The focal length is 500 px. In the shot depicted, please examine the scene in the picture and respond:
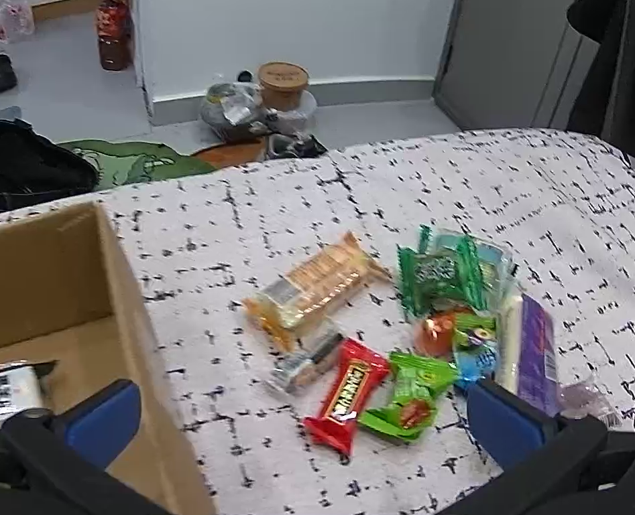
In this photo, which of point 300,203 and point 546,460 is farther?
point 300,203

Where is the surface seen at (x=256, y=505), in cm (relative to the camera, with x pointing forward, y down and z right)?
(24.5, 13.4, -3.2)

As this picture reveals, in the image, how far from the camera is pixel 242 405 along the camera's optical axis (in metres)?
0.29

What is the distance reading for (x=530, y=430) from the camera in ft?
0.31

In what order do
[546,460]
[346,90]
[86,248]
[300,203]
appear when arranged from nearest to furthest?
1. [546,460]
2. [86,248]
3. [300,203]
4. [346,90]

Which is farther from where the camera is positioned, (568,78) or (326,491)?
(568,78)

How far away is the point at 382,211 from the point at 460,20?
1.25m

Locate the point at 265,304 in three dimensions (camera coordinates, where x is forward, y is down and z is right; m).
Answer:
(0.324, 0.031, -0.034)

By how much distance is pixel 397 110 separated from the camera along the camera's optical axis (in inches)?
60.17

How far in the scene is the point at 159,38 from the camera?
3.924ft

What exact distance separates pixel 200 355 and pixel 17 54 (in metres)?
1.96

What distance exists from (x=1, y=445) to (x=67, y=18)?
2407mm

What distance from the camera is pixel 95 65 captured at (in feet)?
5.12

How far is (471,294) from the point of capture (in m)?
0.33

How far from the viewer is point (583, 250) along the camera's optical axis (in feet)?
1.27

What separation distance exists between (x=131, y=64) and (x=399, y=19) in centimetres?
90.7

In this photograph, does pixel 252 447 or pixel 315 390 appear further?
pixel 315 390

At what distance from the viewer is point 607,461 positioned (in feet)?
0.25

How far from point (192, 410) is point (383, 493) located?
0.401 feet

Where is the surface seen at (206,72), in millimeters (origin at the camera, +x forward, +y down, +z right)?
(1313, -521, -310)

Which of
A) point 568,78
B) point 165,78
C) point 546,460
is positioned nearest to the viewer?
point 546,460

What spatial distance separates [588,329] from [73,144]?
1.30 meters

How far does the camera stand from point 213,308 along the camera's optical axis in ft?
1.12
